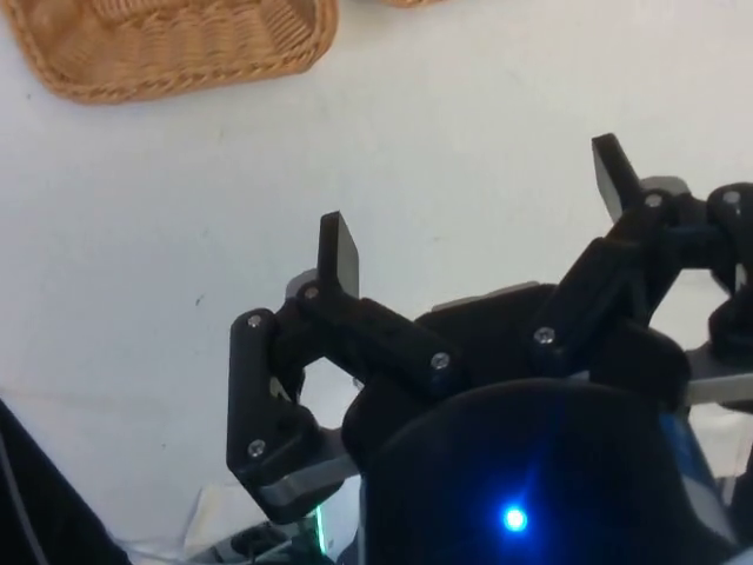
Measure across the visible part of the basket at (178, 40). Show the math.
True span: about 18.3 cm
Edges: (22, 51), (325, 51)
Span in the image = 325 - 22 = 303 px
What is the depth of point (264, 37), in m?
0.472
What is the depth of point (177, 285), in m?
0.642
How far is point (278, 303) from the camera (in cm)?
66.8
